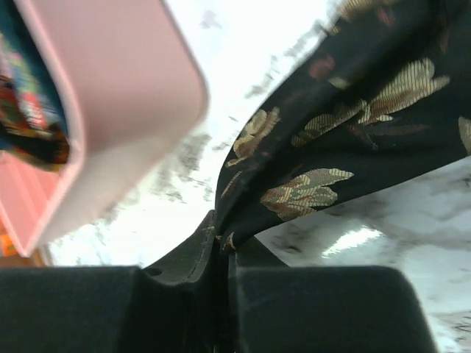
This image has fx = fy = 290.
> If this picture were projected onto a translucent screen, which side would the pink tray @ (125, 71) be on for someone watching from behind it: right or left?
Right
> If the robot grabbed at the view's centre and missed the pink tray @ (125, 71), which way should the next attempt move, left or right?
Left
